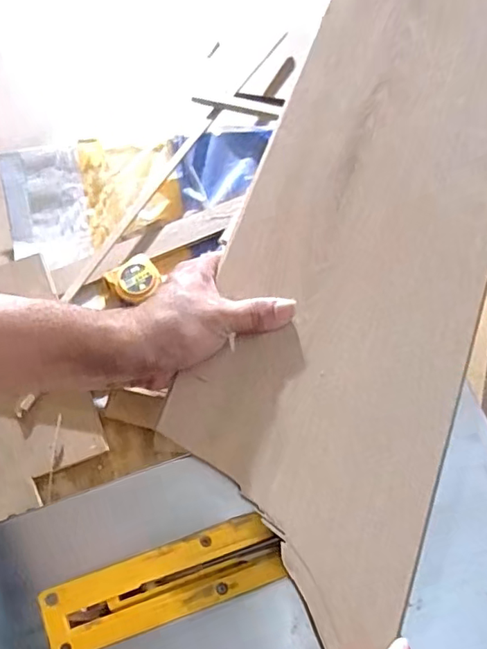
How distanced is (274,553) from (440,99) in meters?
0.42

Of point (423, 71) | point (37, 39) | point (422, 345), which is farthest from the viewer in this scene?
point (37, 39)

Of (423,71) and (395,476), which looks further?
(423,71)

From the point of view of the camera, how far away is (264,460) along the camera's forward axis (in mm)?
377

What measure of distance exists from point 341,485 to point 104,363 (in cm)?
18.8

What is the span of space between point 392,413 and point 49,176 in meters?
0.63

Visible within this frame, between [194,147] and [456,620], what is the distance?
0.71m

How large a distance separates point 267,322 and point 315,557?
0.17 metres

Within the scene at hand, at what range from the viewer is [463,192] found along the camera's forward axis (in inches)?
19.19

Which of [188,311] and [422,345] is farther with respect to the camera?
[422,345]

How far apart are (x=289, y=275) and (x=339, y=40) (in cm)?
23.8

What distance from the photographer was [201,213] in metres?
0.81

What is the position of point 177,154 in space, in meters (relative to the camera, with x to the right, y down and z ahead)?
(-0.098, -0.239, 0.835)

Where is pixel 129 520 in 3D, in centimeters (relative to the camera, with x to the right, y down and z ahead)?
(-8.2, 14.1, 36.5)

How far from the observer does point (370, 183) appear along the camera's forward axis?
1.594ft

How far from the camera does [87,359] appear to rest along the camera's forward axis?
14.24 inches

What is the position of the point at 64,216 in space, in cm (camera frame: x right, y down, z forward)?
(-26.0, -14.9, 80.3)

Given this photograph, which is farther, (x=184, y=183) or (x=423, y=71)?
(x=184, y=183)

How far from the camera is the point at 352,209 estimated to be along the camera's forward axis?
1.552ft

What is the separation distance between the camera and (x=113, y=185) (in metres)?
0.82

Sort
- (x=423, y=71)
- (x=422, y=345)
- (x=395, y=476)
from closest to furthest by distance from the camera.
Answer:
(x=395, y=476)
(x=422, y=345)
(x=423, y=71)

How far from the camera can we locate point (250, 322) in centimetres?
40.3

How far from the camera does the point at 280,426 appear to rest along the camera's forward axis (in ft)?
1.27
